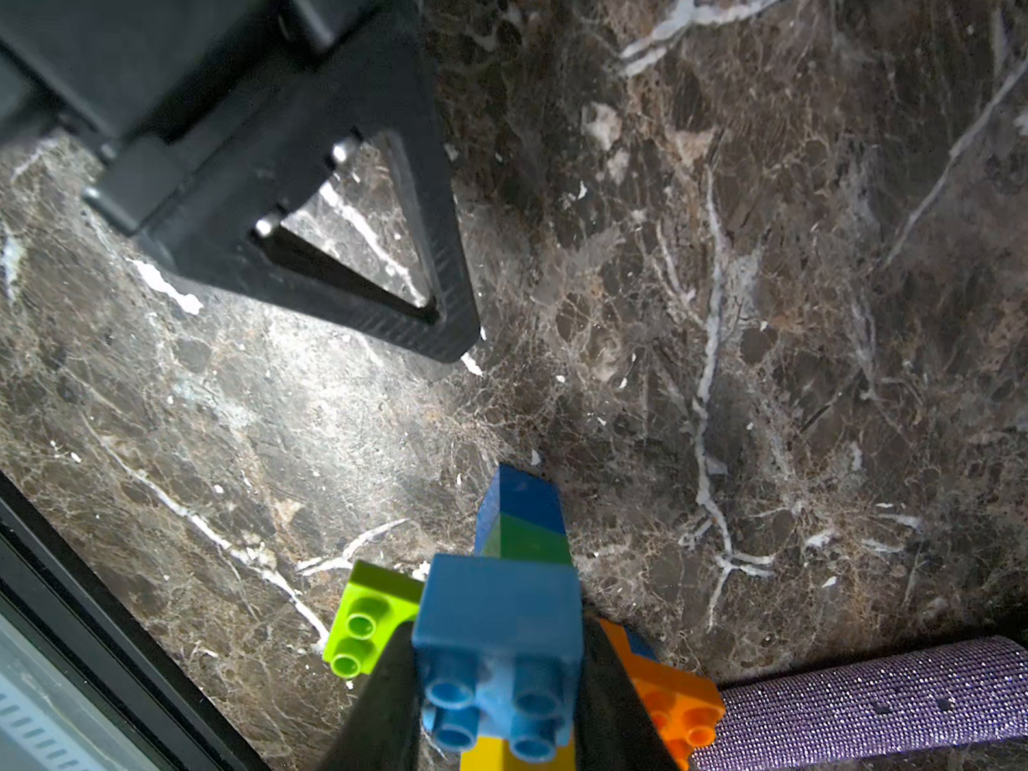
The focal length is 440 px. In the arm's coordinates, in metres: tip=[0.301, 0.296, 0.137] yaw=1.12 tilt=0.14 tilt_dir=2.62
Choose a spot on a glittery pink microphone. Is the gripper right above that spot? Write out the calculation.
Glittery pink microphone: pixel (884, 694)
Where the gripper would land: (492, 641)
Gap right in the image ≈ 0.214 m
Gap up in the image ≈ -0.140 m
Image right, in the arm's axes = (cos(yaw), sin(yaw)) = (cos(1.12), sin(1.12)) = (0.436, 0.900)
Image up, in the arm's axes = (-sin(yaw), cos(yaw)) = (-0.900, 0.436)
Move = gap right × image right + gap up × image up = 0.214 × (0.436, 0.900) + (-0.140) × (-0.900, 0.436) = (0.219, 0.132) m
New position = tip + move = (0.301, 0.296) + (0.219, 0.132) = (0.520, 0.428) m
Distance to move = √(0.219² + 0.132²) = 0.256 m
Lined up (within 0.02 m)? 0.256 ≥ 0.02, so no
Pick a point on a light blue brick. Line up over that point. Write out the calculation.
Light blue brick: pixel (499, 639)
Where the gripper would land: (492, 641)
Gap right in the image ≈ 0.001 m
Gap up in the image ≈ 0.014 m
Image right, in the arm's axes = (cos(yaw), sin(yaw)) = (cos(1.12), sin(1.12)) = (0.436, 0.900)
Image up, in the arm's axes = (-sin(yaw), cos(yaw)) = (-0.900, 0.436)
Move = gap right × image right + gap up × image up = 0.001 × (0.436, 0.900) + 0.014 × (-0.900, 0.436) = (-0.012, 0.007) m
New position = tip + move = (0.301, 0.296) + (-0.012, 0.007) = (0.289, 0.303) m
Distance to move = √((-0.012)² + 0.007²) = 0.014 m
Already lined up (within 0.02 m)? 0.014 < 0.02, so yes
